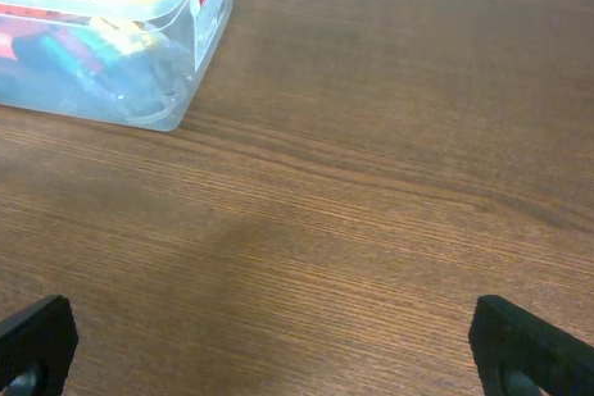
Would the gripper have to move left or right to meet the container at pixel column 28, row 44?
left
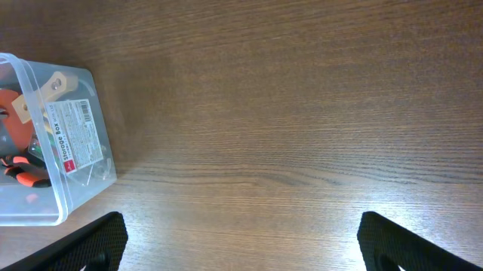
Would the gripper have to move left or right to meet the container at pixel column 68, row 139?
left
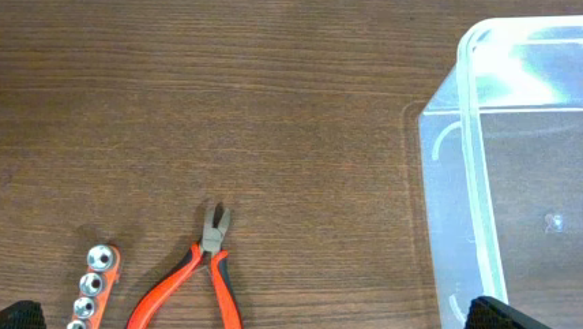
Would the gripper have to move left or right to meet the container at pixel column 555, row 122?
right
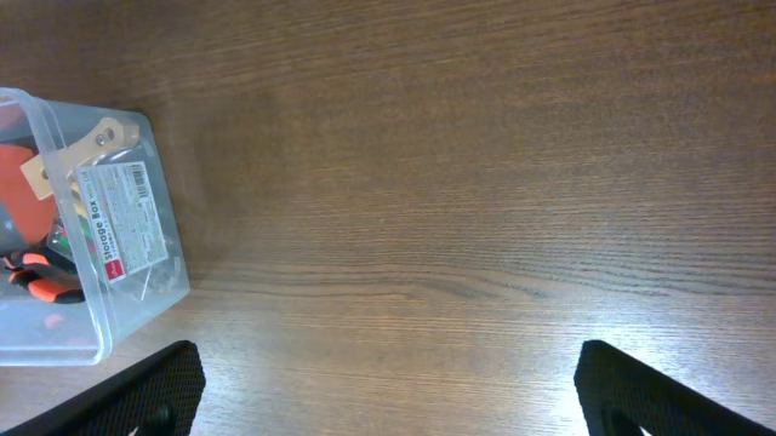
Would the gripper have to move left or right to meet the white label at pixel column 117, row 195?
left
